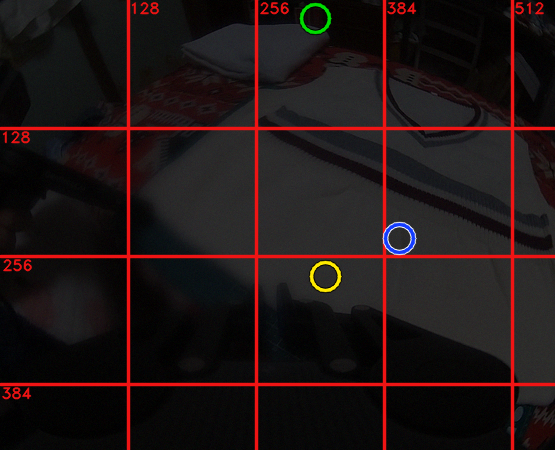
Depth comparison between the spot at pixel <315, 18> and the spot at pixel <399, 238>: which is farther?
the spot at pixel <315, 18>
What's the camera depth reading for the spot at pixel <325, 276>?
around 17 cm
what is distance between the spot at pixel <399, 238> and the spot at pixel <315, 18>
around 202 cm
